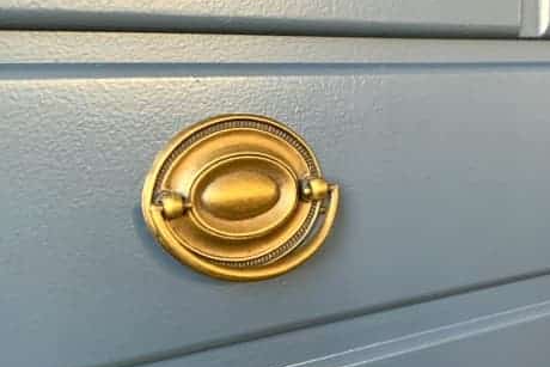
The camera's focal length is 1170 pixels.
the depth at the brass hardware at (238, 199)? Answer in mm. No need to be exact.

439

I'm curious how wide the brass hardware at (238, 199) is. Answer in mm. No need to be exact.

73

